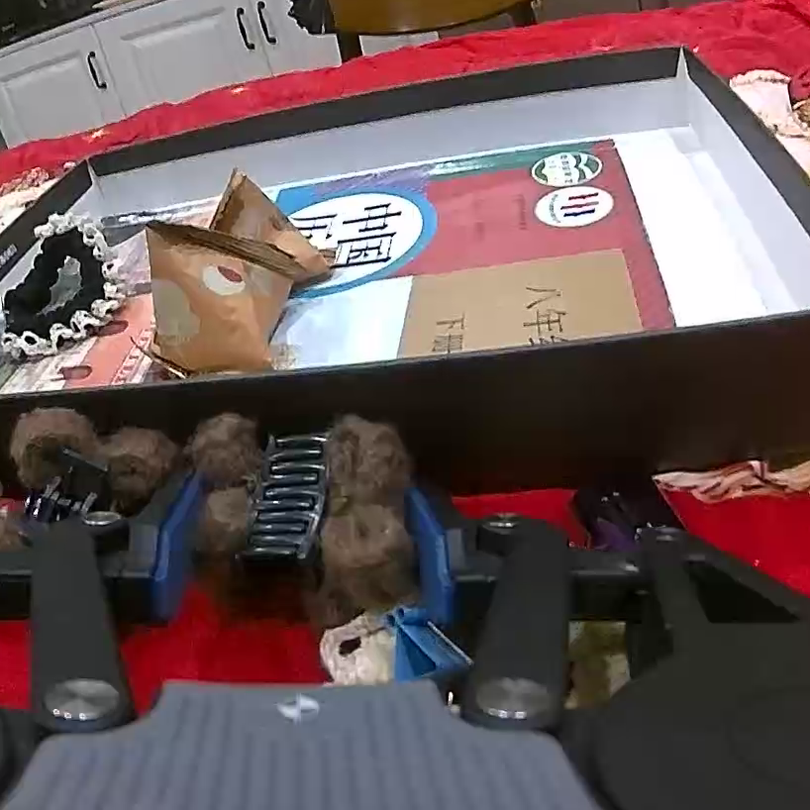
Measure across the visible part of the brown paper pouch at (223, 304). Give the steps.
Physical span ≈ 4.1 cm
Edge pixels: (151, 292), (280, 315)
Apparent span = √((280 - 151)² + (315 - 292)²) = 131 px
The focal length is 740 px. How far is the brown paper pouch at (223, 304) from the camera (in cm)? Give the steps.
Depth = focal length · physical span / apparent span = 740 · 4.1 / 131 = 23.2 cm
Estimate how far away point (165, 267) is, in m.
0.23
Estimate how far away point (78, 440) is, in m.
0.17
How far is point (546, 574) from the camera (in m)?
0.08
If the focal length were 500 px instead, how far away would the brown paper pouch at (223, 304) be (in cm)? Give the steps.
Depth = focal length · physical span / apparent span = 500 · 4.1 / 131 = 15.6 cm
